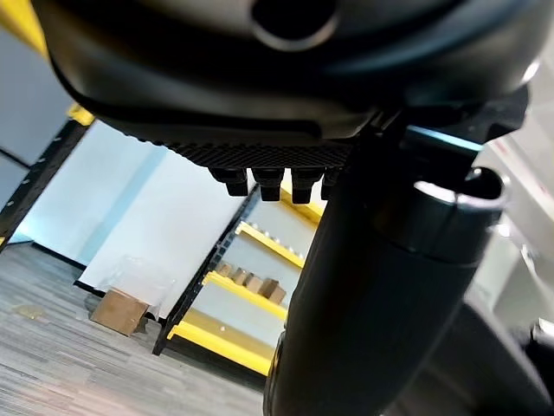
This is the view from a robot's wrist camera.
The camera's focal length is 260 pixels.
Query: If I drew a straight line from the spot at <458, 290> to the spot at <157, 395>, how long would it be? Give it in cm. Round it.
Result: roughly 145 cm
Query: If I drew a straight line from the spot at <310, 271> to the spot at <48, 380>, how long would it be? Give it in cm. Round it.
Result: roughly 131 cm
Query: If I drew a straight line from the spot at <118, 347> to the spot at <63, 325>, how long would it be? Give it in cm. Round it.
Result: roughly 26 cm
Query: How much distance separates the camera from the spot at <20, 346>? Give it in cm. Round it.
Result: 97 cm or so.
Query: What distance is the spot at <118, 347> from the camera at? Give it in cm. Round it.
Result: It's 129 cm away.
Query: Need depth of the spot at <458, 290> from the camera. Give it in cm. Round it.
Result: Maybe 7 cm.
